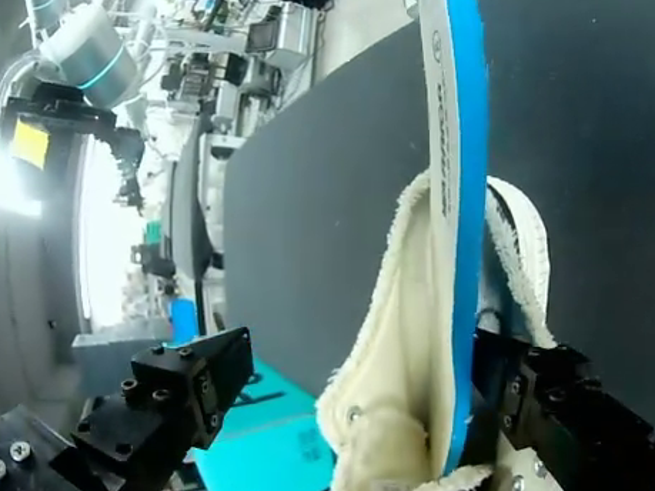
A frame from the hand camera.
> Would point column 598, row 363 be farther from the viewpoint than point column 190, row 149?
No
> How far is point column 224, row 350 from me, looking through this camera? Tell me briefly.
Point column 224, row 350 sits about 9.2 centimeters away.
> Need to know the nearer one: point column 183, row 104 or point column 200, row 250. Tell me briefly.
Point column 200, row 250 sits closer.
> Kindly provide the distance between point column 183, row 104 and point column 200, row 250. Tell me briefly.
Approximately 290.5 centimeters.
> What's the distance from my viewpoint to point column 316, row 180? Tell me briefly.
Estimated at 31.4 centimeters.
